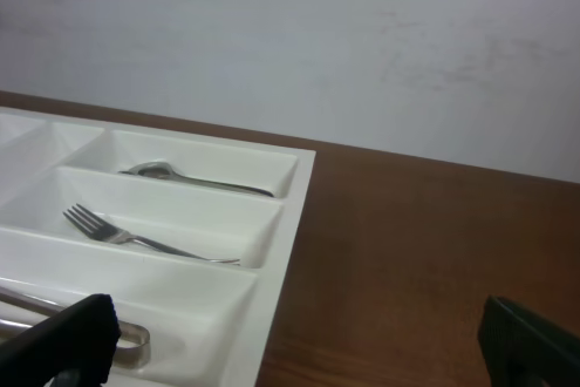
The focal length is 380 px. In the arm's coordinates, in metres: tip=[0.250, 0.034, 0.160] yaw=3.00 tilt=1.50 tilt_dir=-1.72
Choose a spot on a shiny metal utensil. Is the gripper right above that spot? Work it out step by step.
Shiny metal utensil: pixel (93, 226)
Going straight down, the gripper lands: below the picture
Offset right in the picture ≈ -0.188 m
Offset up in the picture ≈ 0.240 m
Picture right, in the arm's axes = (cos(yaw), sin(yaw)) = (cos(3.00), sin(3.00)) = (-0.990, 0.141)
Picture up, in the arm's axes = (-sin(yaw), cos(yaw)) = (-0.141, -0.990)
Move = offset right × picture right + offset up × picture up = -0.188 × (-0.990, 0.141) + 0.240 × (-0.141, -0.990) = (0.152, -0.264) m
Target = tip + move = (0.250, 0.034) + (0.152, -0.264) = (0.402, -0.230) m
Length of the move = √(0.152² + (-0.264)²) = 0.305 m
Lined up (within 0.02 m)? 0.305 ≥ 0.02, so no
